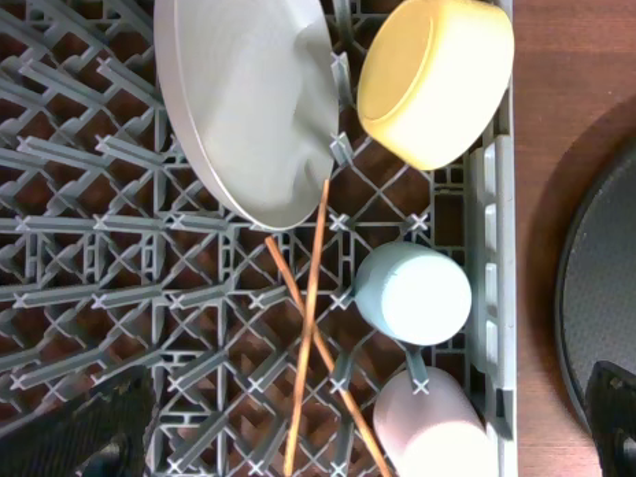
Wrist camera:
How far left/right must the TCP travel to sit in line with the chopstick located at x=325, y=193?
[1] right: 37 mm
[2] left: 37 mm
[2]

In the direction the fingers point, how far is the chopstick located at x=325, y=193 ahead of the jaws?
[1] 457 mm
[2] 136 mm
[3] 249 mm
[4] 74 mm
[3]

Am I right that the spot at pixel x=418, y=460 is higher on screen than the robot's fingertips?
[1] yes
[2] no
[2]

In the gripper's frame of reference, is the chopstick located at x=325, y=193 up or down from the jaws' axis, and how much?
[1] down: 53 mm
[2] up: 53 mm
[1]

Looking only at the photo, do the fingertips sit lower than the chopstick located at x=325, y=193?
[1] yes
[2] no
[1]

